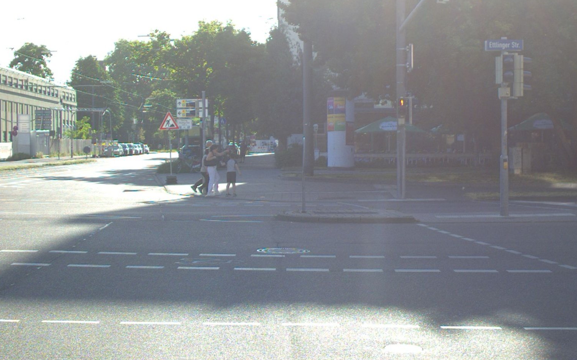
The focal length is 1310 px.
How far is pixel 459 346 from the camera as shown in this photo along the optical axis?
34.0 ft

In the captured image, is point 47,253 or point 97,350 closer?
point 97,350

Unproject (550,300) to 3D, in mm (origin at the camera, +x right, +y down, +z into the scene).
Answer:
(2746, 1264, 13742)

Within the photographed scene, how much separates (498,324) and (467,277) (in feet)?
13.0

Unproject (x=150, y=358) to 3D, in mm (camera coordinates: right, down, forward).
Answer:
(-1008, 1299, 9574)

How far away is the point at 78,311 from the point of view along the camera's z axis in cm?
1231

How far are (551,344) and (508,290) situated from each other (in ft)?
12.8

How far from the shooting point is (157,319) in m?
11.8

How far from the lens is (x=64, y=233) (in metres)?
21.5

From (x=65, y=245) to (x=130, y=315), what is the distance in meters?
7.47

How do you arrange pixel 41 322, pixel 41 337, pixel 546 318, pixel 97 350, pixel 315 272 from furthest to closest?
1. pixel 315 272
2. pixel 546 318
3. pixel 41 322
4. pixel 41 337
5. pixel 97 350

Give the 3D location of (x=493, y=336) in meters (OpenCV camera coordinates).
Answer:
(1.72, 1.31, 11.00)

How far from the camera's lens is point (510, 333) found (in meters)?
11.3

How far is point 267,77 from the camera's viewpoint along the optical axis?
75684mm

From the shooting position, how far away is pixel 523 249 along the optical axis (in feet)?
63.6

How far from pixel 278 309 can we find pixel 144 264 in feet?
14.6

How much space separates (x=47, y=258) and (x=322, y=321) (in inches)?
257

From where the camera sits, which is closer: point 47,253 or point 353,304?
point 353,304

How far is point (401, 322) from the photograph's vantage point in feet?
38.9

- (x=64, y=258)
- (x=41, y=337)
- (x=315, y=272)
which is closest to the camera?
(x=41, y=337)

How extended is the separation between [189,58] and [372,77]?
3193 cm

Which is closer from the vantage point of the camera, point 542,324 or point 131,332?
point 131,332

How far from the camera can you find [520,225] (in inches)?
929
